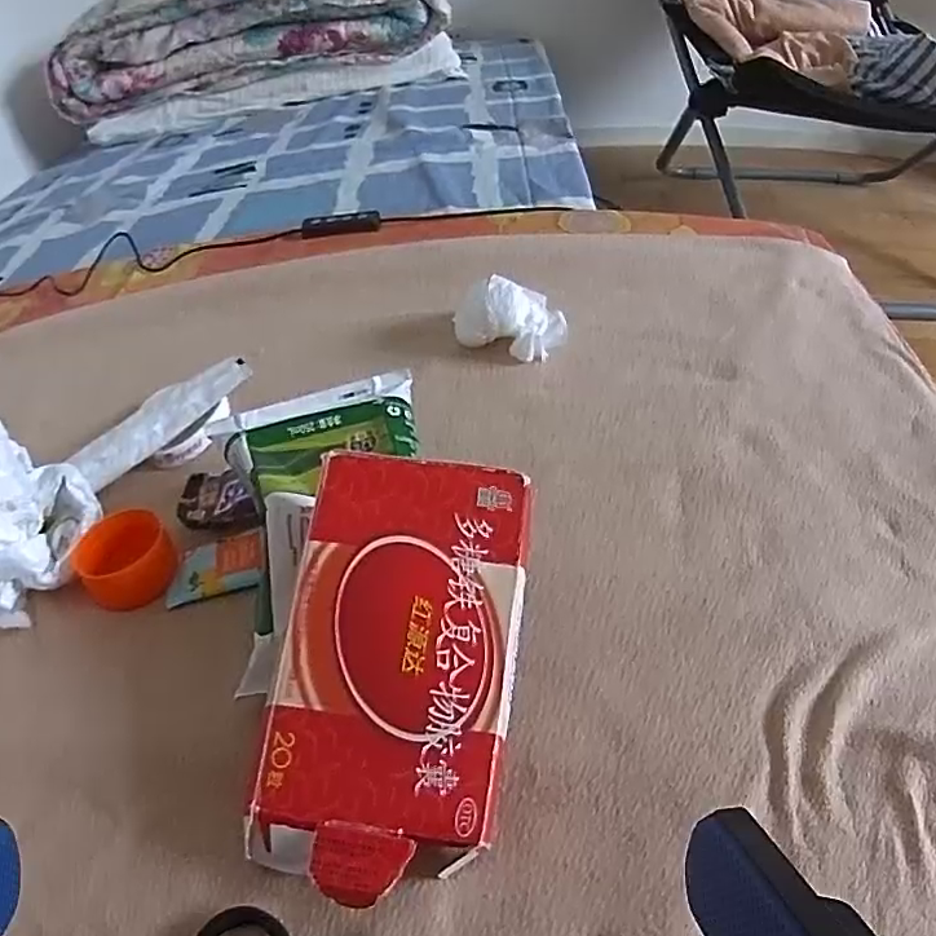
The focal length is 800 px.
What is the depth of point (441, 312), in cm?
47.4
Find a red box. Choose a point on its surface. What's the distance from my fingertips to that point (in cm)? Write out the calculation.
Where the fingertips would meet: at (360, 802), depth ≈ 12.9 cm
Red box: at (391, 650), depth ≈ 25.4 cm
Ahead = object depth - fingertip depth = 25.4 - 12.9 = 12.5 cm
Right of the fingertips ≈ 1.1 cm
Down from the fingertips ≈ -1.5 cm
Distance = √(ahead² + right² + down²) = √(12.5² + 1.1² + (-1.5)²) = 12.6 cm
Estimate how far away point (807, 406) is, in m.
0.363
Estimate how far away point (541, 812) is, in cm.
24.9
